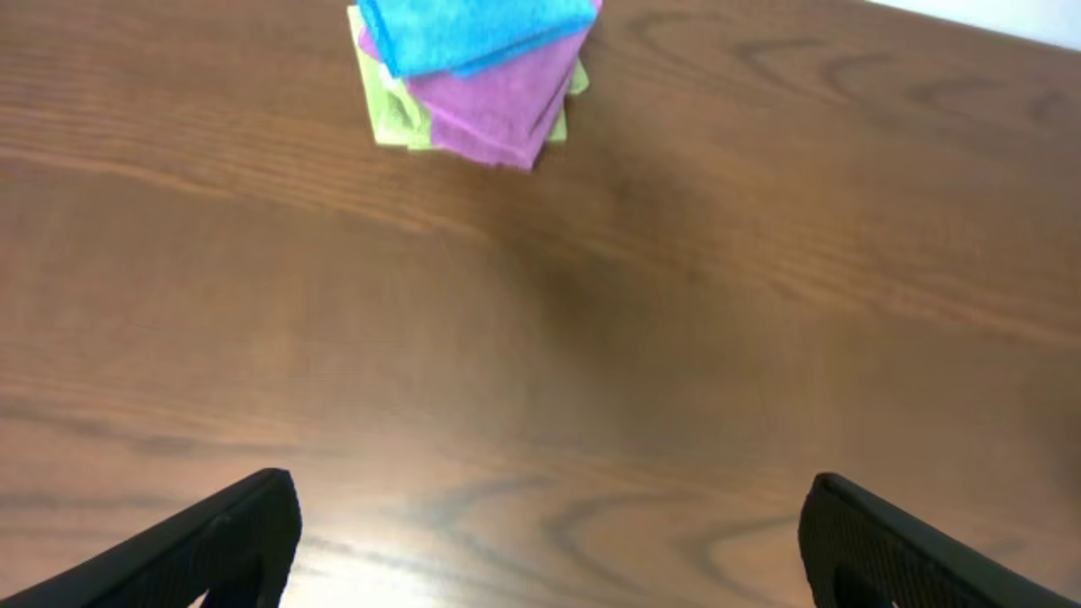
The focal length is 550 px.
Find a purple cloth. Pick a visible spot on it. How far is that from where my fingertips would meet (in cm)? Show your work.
Where the fingertips would meet: pixel (539, 499), depth ≈ 9.5 cm
Purple cloth: pixel (494, 107), depth ≈ 40.8 cm
Ahead = object depth - fingertip depth = 40.8 - 9.5 = 31.3 cm
Right of the fingertips ≈ -3.7 cm
Down from the fingertips ≈ -18.1 cm
Straight-line distance = √(ahead² + right² + down²) = √(31.3² + (-3.7)² + (-18.1)²) = 36.3 cm
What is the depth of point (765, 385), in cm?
46.4
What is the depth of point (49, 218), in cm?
42.3
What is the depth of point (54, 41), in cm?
45.9
